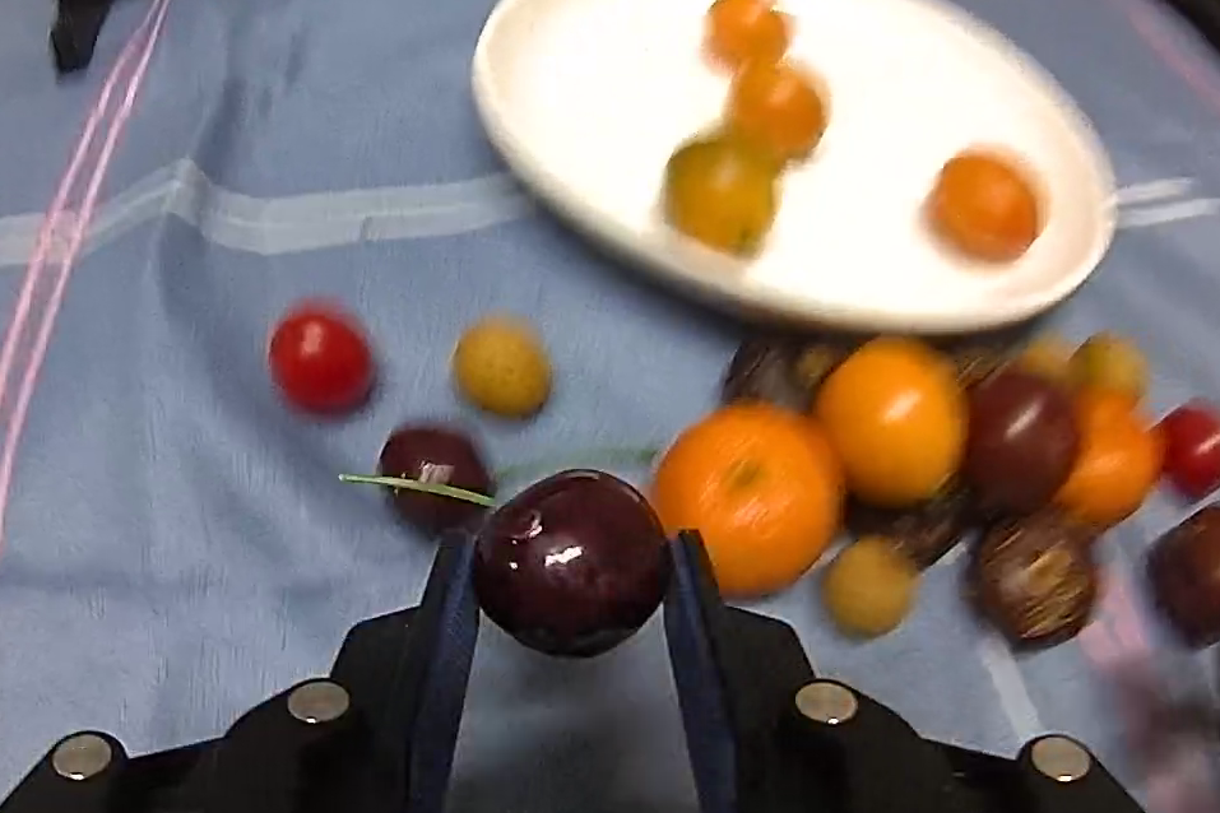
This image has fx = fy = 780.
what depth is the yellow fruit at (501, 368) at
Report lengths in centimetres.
~20.7 cm.
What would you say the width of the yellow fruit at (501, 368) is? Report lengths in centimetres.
~2.7 cm.
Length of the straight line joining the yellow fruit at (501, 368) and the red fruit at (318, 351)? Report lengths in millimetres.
~49 mm.
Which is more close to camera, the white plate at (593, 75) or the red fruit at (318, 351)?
The red fruit.
